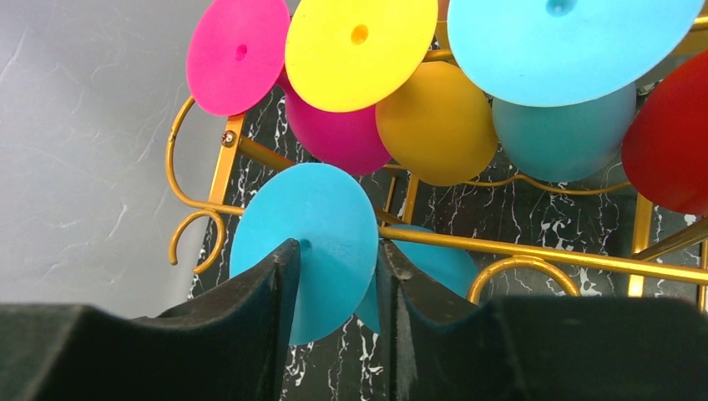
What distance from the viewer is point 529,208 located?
1.395 feet

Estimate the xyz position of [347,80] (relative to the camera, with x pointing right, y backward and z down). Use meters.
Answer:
(-0.003, -0.161, -0.055)

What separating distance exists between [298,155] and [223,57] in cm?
41.0

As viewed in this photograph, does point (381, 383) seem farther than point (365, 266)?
Yes

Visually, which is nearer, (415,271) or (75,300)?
(415,271)

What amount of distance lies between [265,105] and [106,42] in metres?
0.26

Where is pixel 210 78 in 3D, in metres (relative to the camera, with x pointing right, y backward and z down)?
(-0.082, -0.205, -0.071)

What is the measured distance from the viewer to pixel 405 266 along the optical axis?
10.8 centimetres

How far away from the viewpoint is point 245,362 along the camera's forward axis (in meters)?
0.07

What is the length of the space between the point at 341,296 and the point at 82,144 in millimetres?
558

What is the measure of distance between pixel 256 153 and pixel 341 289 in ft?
0.37

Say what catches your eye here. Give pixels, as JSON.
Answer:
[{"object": "rails", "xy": [543, 250]}]

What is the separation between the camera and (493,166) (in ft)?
1.50

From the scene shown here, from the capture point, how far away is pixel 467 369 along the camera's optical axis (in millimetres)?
45

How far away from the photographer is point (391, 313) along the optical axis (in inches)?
3.81

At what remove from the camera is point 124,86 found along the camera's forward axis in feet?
1.83

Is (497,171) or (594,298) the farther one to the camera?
(497,171)

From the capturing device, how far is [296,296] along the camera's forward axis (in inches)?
5.59
